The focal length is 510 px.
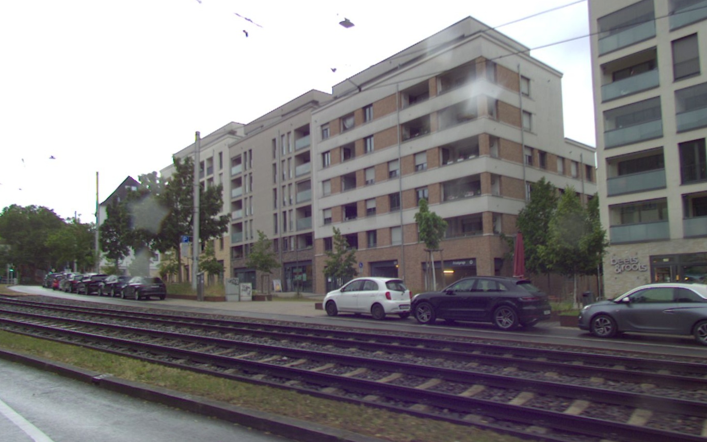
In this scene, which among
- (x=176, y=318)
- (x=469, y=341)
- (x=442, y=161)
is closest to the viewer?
(x=469, y=341)

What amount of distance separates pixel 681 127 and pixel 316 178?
3348cm

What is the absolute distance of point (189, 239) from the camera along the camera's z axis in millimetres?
33465

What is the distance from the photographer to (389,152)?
4605 centimetres

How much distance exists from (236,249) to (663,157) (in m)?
51.0

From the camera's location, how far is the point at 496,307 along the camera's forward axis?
1542 centimetres

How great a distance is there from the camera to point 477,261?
1504 inches

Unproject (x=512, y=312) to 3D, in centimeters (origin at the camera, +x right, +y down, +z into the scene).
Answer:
(467, 262, 1499)

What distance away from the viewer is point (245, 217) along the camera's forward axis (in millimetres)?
64887

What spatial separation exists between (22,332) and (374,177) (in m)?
37.9

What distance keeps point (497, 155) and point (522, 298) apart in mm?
26263

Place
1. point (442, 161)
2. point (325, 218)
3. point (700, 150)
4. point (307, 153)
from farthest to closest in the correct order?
point (307, 153), point (325, 218), point (442, 161), point (700, 150)

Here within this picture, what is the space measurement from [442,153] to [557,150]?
37.0ft

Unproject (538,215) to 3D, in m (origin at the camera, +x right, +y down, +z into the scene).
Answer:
(13.00, -0.35, 36.33)

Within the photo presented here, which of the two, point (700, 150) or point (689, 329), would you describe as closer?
point (689, 329)

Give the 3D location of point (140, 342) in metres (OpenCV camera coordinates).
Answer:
(-4.72, 2.61, 11.23)

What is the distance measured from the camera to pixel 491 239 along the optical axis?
37.6 m

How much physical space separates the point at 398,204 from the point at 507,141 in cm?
1034

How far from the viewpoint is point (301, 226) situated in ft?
184

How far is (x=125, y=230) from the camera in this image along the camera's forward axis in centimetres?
3976

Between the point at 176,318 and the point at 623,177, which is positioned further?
the point at 623,177

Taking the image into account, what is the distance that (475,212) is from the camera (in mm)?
40950

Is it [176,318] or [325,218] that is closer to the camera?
[176,318]
